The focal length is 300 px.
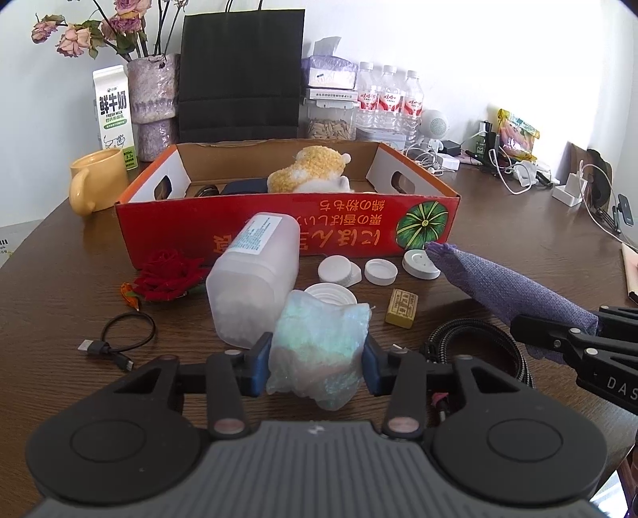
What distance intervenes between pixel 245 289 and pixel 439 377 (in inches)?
4.38

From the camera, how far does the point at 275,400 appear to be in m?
0.16

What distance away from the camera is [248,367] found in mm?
101

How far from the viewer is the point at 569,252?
35.6cm

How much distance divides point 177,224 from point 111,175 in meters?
0.24

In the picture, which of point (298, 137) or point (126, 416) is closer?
point (126, 416)

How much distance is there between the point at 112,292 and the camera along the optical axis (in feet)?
0.73

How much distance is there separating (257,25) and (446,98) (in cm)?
52.7

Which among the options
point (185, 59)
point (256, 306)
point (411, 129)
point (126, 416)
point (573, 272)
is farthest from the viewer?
point (411, 129)

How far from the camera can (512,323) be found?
0.540 feet

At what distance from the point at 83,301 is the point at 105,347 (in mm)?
84

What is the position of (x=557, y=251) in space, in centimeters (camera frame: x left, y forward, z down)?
(-37.5, 35.4, -2.3)

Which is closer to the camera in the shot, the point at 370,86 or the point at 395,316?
the point at 395,316

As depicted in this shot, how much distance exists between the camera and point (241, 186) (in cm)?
34.7

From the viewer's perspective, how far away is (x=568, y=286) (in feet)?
0.92

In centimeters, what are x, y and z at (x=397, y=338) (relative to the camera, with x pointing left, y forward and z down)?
(-5.9, 20.9, 5.3)

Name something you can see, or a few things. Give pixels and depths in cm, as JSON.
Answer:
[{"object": "table", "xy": [499, 239], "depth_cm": 35.9}]

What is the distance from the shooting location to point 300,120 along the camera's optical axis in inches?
23.33
